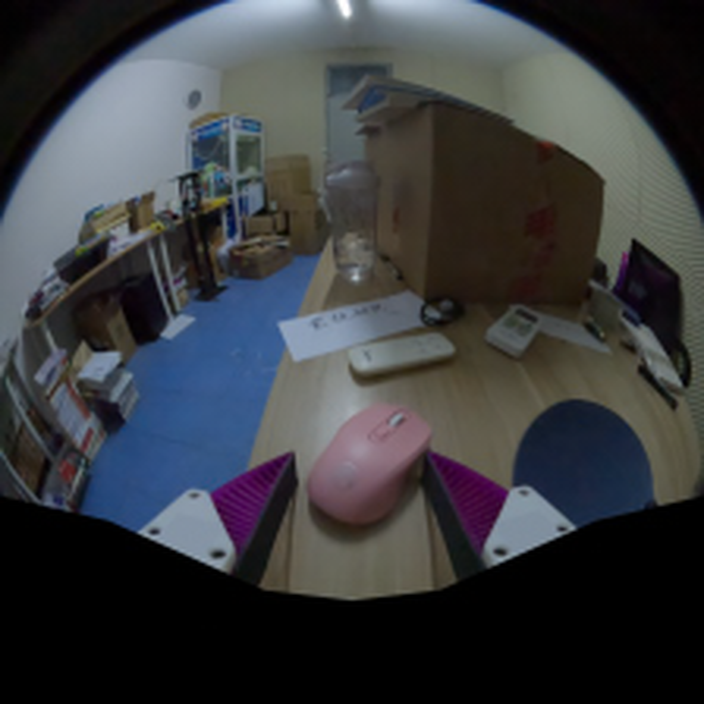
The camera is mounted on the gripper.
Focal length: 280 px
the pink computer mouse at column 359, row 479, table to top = 0.050 meters
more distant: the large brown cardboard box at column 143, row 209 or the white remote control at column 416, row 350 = the large brown cardboard box
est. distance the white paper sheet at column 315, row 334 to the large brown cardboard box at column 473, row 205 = 0.283 meters
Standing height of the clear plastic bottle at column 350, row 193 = 0.199 meters
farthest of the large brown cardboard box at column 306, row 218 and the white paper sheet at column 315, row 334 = the large brown cardboard box
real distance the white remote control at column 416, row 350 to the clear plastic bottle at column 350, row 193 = 0.273 meters
